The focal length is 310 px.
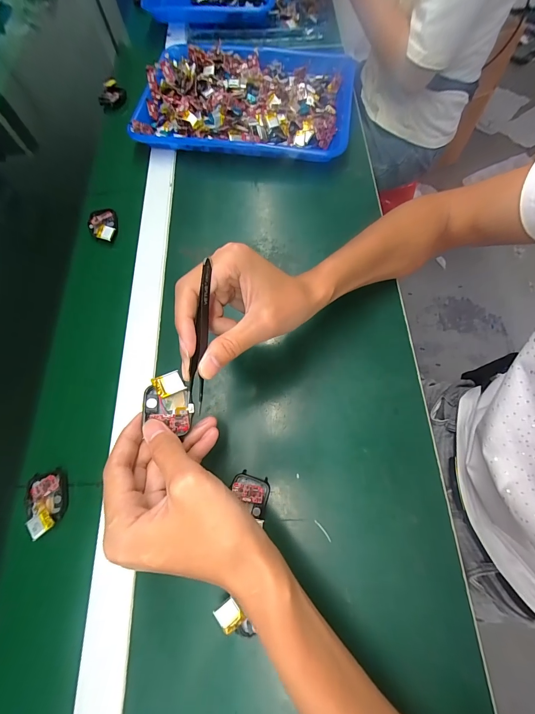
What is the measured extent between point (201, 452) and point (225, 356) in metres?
0.080

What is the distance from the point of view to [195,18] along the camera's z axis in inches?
22.57

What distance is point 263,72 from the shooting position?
1.679ft

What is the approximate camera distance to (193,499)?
18.3cm

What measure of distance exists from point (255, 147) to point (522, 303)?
3.800 feet

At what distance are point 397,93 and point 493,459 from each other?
0.778 meters

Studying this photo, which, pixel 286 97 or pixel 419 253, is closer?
pixel 419 253

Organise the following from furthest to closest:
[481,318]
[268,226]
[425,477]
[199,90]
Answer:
[481,318] → [199,90] → [268,226] → [425,477]

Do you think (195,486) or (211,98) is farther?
(211,98)

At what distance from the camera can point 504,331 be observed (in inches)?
42.98

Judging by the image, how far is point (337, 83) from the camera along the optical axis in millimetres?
514

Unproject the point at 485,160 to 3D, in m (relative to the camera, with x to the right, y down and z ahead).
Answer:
(1.036, -0.930, 1.447)

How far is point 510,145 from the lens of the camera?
4.701 ft

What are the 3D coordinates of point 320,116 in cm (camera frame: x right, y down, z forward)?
(8.1, -36.8, 46.7)

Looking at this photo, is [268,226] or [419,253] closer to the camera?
[419,253]

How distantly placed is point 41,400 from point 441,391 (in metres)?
0.635

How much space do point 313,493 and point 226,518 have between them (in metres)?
0.143

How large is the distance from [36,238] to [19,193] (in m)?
0.203

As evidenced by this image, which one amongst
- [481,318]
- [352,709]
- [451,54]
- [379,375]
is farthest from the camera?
[481,318]

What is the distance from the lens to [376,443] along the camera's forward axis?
0.316 meters

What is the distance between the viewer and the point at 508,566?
0.381m

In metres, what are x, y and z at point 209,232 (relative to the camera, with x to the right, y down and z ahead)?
(-0.083, -0.176, 0.431)

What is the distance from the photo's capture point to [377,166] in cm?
74.3
